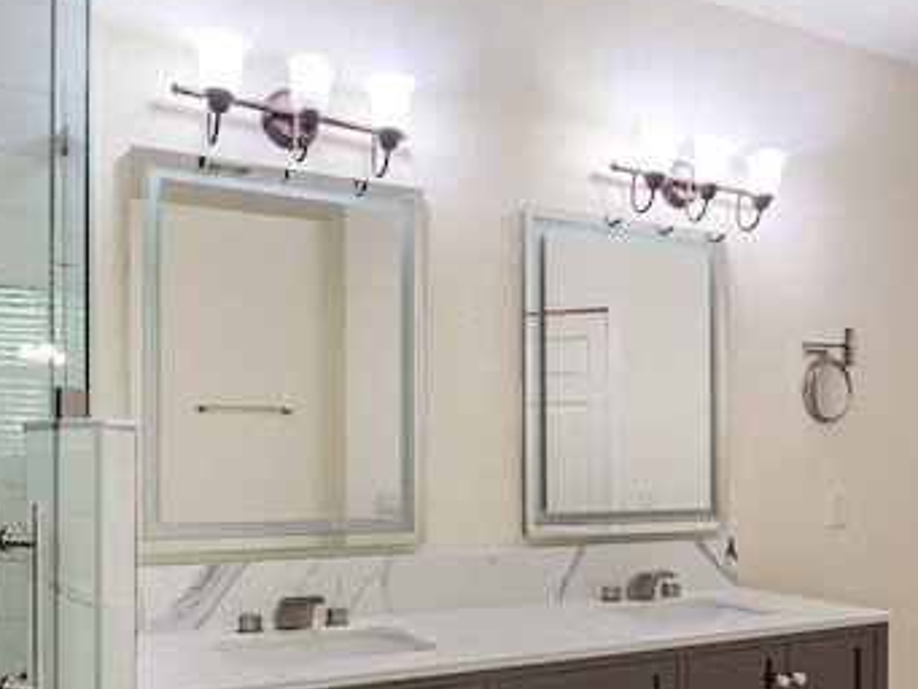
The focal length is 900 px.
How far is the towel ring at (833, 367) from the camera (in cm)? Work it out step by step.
Edge pixels: (828, 340), (827, 425)
True size ≈ 27.8 cm
Size in pixels = √((828 − 827)² + (425 − 340)²) = 85 px
Distance = focal length × true size ÷ size in pixels = 900 × 27.8 ÷ 85 = 294.4 cm
